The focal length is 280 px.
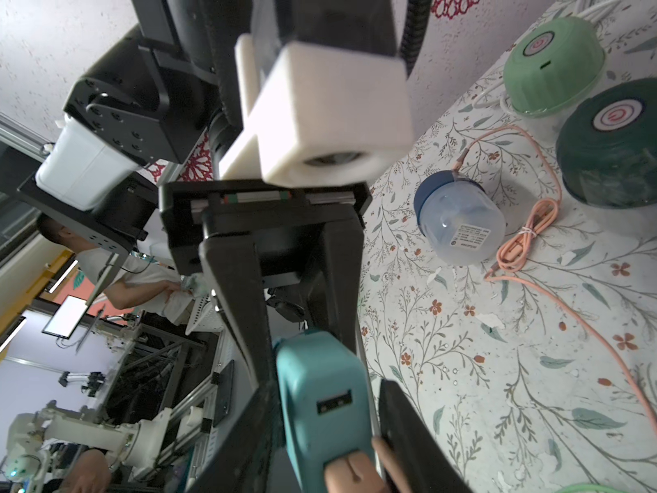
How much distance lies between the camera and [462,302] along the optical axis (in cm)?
35.6

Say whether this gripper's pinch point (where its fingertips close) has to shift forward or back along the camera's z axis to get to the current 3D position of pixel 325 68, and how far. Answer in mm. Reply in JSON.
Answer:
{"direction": "back", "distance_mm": 38}

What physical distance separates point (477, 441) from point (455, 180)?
0.268m

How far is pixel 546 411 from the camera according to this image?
0.822 ft

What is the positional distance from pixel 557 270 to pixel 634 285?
0.057 metres

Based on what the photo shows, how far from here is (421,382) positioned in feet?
1.146

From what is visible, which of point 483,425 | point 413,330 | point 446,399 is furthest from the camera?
point 413,330

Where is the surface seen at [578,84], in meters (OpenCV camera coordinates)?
(0.268, -0.161, 0.292)

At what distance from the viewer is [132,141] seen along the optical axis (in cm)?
19.6

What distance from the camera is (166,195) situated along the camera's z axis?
4.58 inches

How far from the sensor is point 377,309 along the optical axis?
0.460 metres

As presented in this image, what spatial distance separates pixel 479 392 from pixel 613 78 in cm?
39.4

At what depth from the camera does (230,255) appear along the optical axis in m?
0.113

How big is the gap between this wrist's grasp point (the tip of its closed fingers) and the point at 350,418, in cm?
1.0

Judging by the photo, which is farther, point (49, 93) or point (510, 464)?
point (49, 93)

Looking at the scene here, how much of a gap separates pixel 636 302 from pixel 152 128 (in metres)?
0.402

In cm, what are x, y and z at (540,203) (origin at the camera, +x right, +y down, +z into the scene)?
(24.3, -4.5, 31.5)

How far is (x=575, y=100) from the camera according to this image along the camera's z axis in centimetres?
30.3

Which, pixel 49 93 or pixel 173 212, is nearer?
pixel 173 212

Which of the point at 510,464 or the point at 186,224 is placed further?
the point at 510,464

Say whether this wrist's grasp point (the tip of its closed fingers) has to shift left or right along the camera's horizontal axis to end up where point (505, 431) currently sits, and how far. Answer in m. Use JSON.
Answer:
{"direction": "right", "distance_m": 0.168}

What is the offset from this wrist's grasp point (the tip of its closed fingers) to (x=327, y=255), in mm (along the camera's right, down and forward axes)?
(-1, -45, 38)

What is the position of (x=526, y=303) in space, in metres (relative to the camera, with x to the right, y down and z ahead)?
(0.215, 0.058, 0.301)

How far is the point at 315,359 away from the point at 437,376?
29.5 cm

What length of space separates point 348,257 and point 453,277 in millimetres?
297

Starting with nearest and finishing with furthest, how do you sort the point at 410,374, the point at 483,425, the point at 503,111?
the point at 483,425, the point at 410,374, the point at 503,111

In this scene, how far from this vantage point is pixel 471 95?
52.5 centimetres
